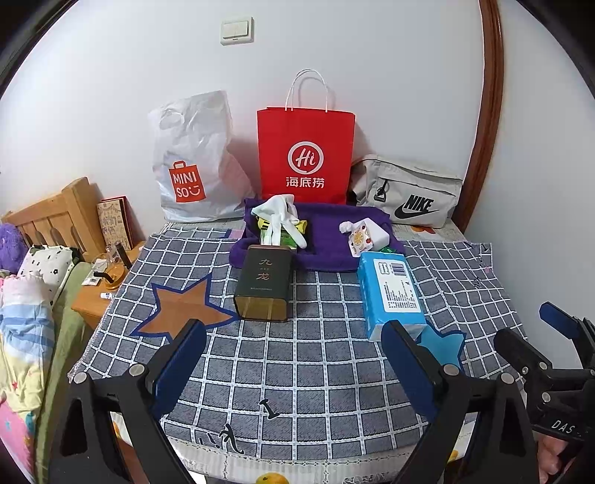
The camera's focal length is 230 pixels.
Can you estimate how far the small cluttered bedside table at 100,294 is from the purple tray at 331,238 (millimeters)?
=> 738 mm or so.
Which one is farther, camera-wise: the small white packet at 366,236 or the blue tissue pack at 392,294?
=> The small white packet is the farther one.
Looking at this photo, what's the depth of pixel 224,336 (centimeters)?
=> It's roughly 33.3 cm from the lens.
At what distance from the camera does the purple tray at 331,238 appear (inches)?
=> Looks like 20.6 in.
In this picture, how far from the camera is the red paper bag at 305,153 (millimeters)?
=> The depth is 504 mm.
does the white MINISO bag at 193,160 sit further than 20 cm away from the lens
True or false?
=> true
